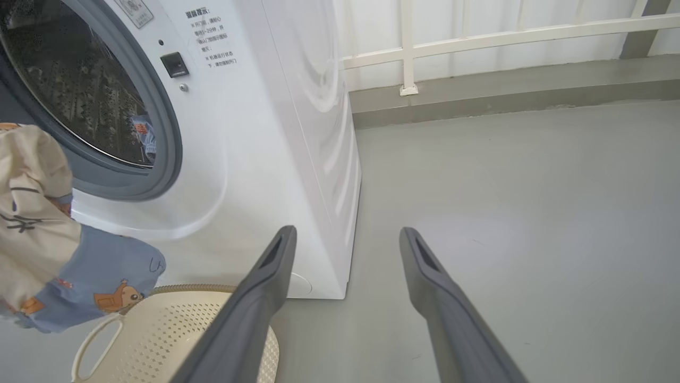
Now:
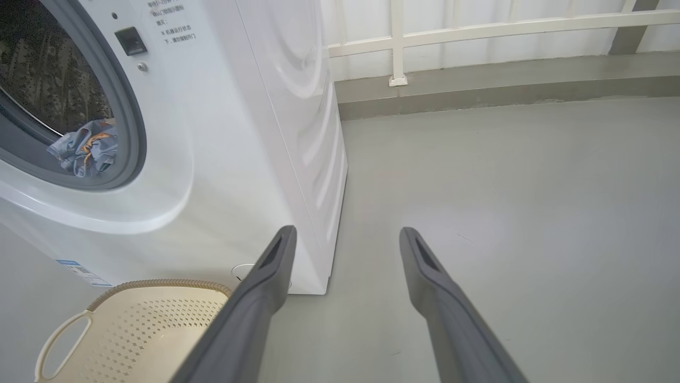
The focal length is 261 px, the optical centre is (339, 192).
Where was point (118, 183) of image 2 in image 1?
[152, 193]
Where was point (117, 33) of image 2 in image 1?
[162, 57]
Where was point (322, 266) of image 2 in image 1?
[342, 271]
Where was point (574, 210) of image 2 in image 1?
[589, 215]
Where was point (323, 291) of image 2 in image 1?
[342, 296]
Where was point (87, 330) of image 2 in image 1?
[119, 333]
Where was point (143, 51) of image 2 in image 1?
[185, 73]
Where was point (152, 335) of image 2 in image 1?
[177, 339]
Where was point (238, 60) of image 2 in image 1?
[271, 81]
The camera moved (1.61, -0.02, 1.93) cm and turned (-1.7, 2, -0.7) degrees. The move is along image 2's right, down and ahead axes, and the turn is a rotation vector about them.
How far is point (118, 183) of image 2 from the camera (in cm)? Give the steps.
Same point in image 1: (152, 193)
Lens distortion: too large to triangulate
Depth by eye: about 35.3 cm
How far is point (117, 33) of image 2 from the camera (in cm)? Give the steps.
Same point in image 1: (162, 57)
Lens distortion: too large to triangulate
Depth by eye: about 21.9 cm
